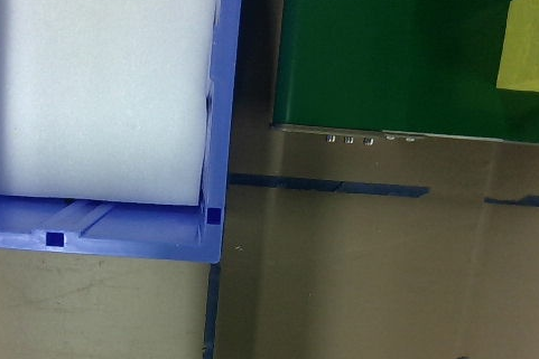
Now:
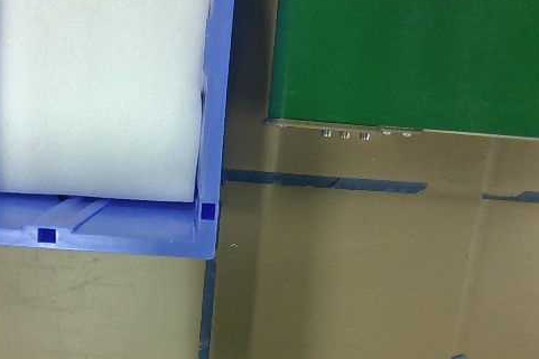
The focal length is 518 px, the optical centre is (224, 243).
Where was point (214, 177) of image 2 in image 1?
[220, 182]
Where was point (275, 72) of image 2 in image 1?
[279, 77]
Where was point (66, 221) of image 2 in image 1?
[74, 225]
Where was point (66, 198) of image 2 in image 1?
[73, 201]
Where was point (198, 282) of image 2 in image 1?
[203, 284]
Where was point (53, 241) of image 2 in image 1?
[61, 244]
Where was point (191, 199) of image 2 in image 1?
[196, 203]
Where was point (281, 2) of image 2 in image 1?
[286, 9]
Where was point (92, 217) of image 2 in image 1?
[99, 221]
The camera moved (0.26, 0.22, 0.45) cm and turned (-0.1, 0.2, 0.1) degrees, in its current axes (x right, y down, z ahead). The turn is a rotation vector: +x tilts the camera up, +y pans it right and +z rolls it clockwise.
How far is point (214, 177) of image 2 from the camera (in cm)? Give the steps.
Same point in image 1: (220, 182)
Lens distortion: small
Without the rotation = (220, 182) rotated by (0.1, -0.2, -0.1) degrees = (218, 181)
Shift in x = 218 − 214 = 4 px, too small to triangulate
Estimated depth ≈ 31.0 cm
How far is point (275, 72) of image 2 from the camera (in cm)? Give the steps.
Same point in image 1: (279, 77)
Lens distortion: small
Without the rotation = (279, 77) rotated by (0.1, -0.2, -0.1) degrees = (277, 76)
Shift in y = 76 − 72 = 4 px, too small to triangulate
Estimated depth ≈ 36.8 cm
